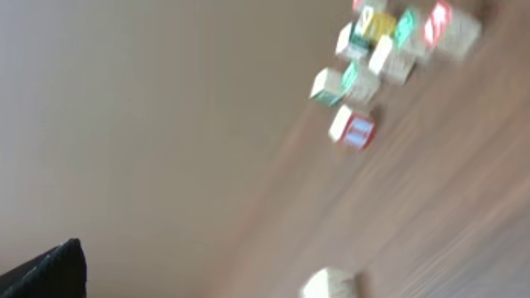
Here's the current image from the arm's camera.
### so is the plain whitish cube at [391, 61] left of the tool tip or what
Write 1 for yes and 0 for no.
0

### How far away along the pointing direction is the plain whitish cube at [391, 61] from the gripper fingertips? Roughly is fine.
35cm

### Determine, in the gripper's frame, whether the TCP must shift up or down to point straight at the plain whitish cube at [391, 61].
down

